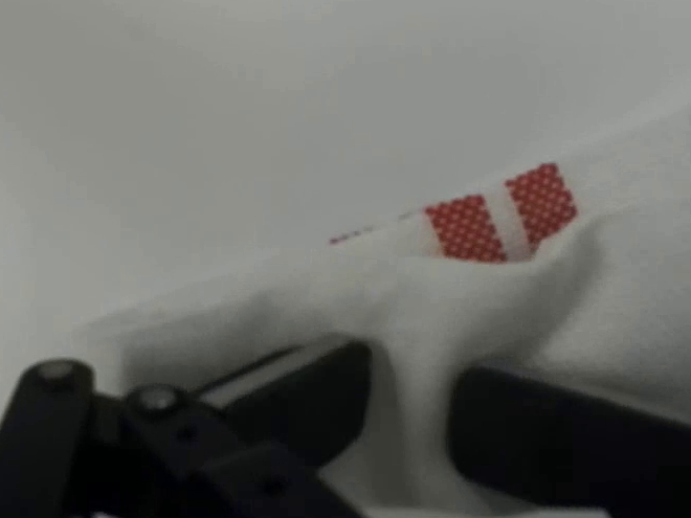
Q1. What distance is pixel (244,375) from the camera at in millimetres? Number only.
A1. 133

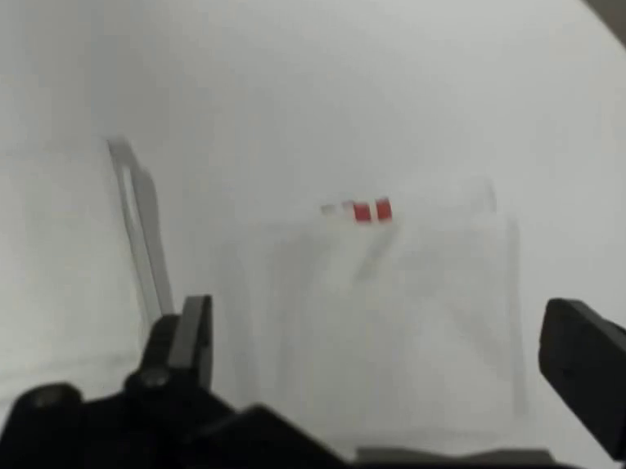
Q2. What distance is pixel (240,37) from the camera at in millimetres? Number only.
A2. 383

